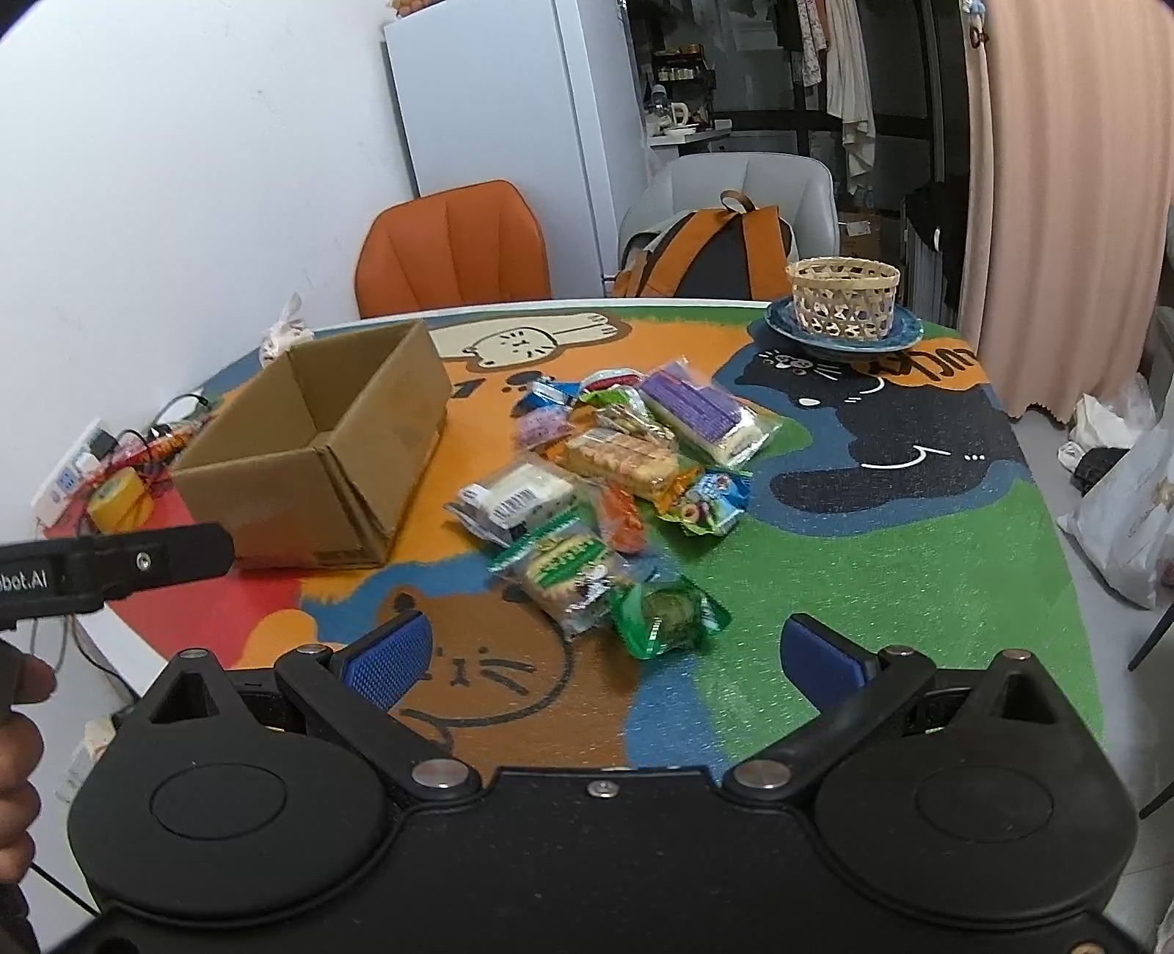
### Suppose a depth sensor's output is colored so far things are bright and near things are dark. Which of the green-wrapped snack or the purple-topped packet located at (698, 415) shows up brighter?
the purple-topped packet

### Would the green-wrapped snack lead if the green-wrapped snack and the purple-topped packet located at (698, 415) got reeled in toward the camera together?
yes

